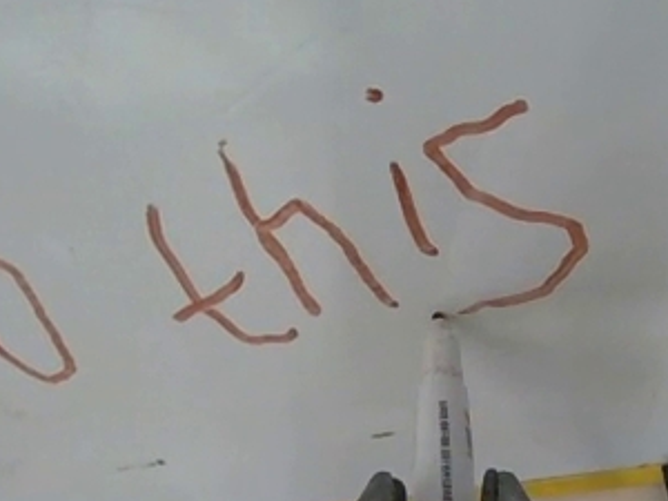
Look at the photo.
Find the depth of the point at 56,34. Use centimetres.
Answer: 19.9 cm
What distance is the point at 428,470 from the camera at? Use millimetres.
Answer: 139 mm
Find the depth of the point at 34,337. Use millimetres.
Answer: 249 mm
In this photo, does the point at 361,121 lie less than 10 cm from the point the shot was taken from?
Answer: no
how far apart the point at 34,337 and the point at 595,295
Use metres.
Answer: 0.138 m
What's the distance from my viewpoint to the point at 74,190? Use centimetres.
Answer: 22.0 cm
